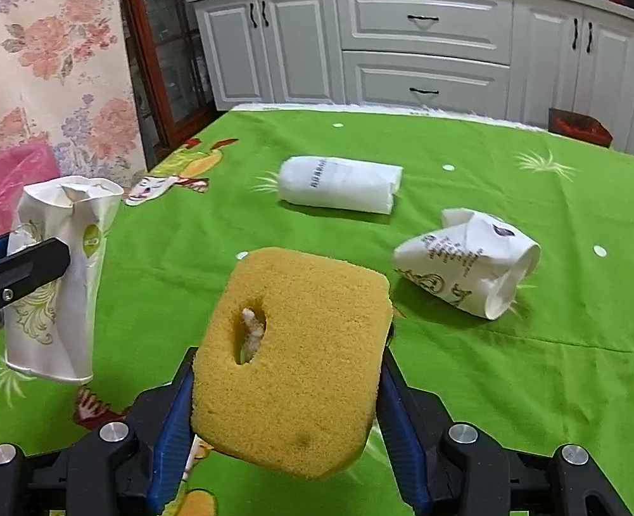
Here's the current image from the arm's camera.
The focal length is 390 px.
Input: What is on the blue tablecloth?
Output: The tablecloth is actually green.
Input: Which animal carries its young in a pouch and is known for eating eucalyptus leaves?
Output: The koala carries its young in a pouch and eats eucalyptus leaves.
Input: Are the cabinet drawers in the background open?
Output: No, they're closed.
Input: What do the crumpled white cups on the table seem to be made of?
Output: They seem to be made of paper.
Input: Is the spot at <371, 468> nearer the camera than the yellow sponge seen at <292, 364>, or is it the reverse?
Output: the yellow sponge seen at <292, 364>
